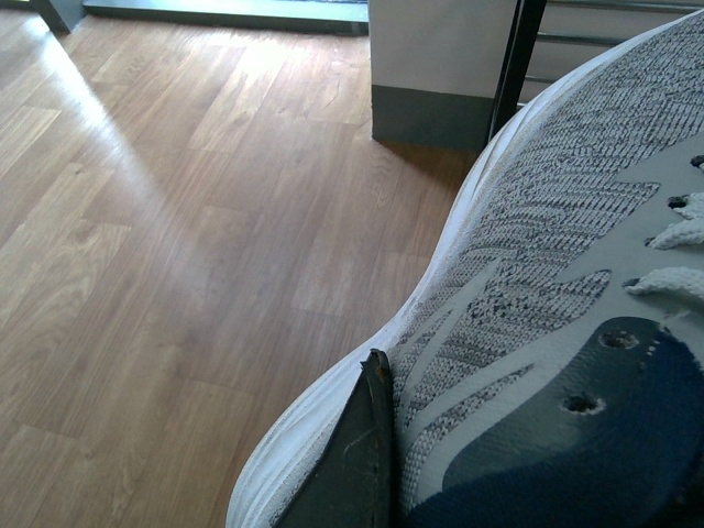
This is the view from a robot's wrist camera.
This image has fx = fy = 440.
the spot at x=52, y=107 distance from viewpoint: 101.4 cm
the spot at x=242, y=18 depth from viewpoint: 112.4 cm
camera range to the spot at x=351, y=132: 85.7 cm
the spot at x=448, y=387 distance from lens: 7.6 cm
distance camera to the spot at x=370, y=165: 79.8 cm
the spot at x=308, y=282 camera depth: 66.4 cm
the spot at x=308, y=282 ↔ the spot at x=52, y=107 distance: 82.6 cm
